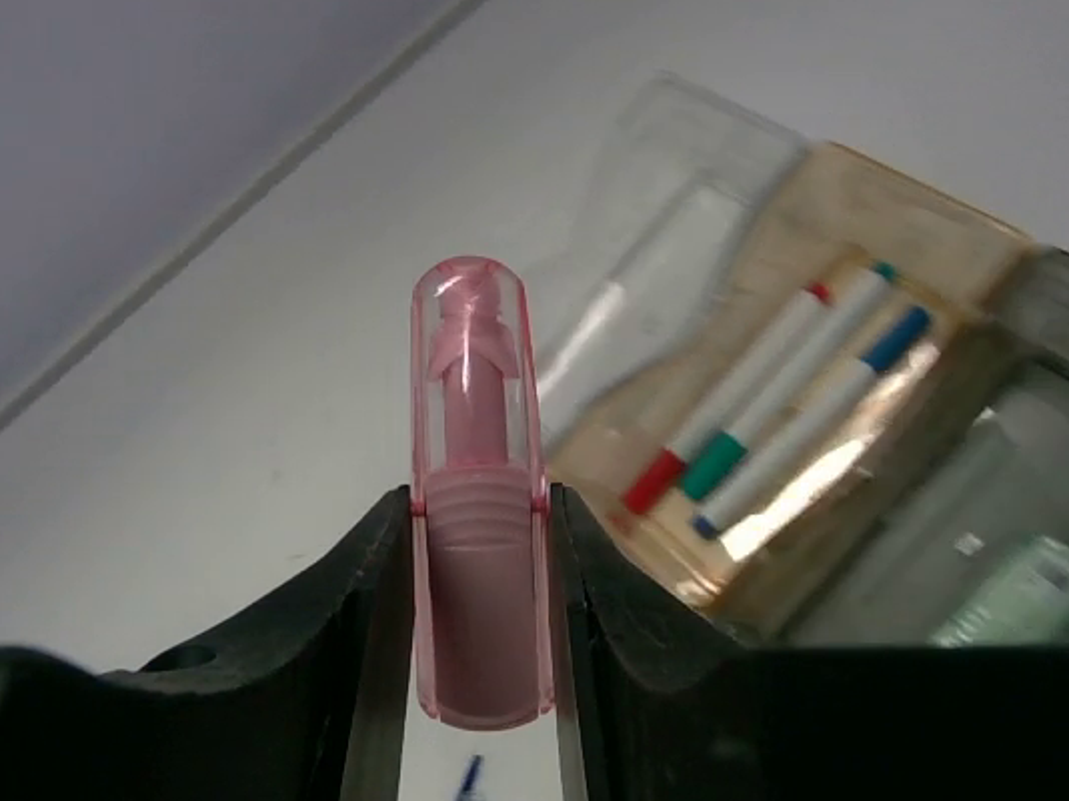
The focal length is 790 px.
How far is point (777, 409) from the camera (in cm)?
31.4
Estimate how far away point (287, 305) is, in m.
0.48
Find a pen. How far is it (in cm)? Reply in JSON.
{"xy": [831, 407], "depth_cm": 30.3}
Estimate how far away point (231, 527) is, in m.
0.44
